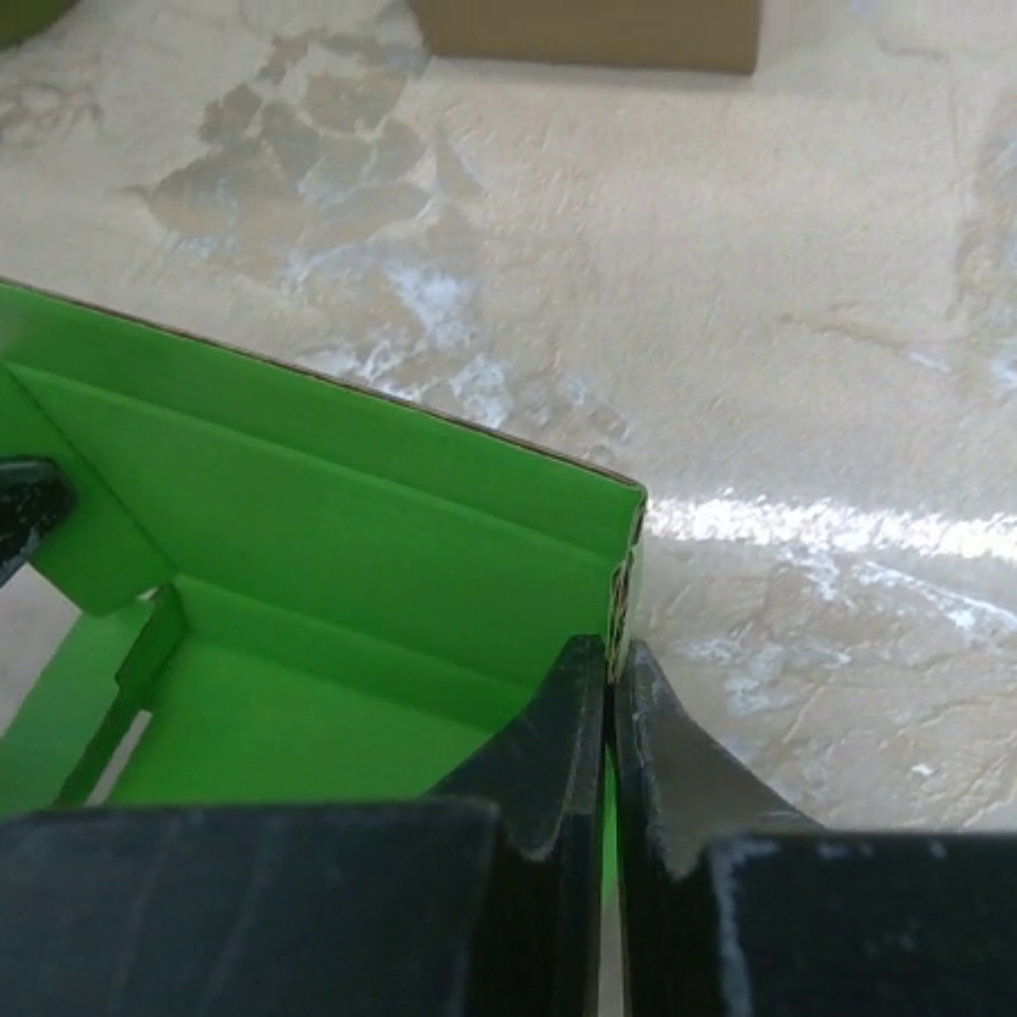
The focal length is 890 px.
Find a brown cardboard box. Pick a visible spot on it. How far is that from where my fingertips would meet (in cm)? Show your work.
Where the fingertips would meet: at (607, 660), depth ≈ 14.9 cm
Brown cardboard box: at (705, 34), depth ≈ 22.2 cm
Ahead = object depth - fingertip depth = 22.2 - 14.9 = 7.3 cm
Right of the fingertips ≈ 2.4 cm
Down from the fingertips ≈ -14.9 cm
Total distance = √(ahead² + right² + down²) = √(7.3² + 2.4² + (-14.9)²) = 16.8 cm
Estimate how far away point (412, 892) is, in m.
0.032
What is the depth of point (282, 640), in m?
0.213
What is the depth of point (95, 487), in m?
0.174
